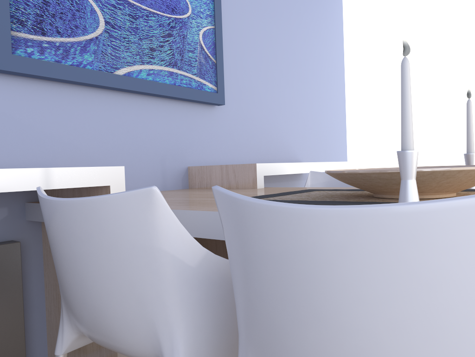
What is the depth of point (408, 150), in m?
0.805
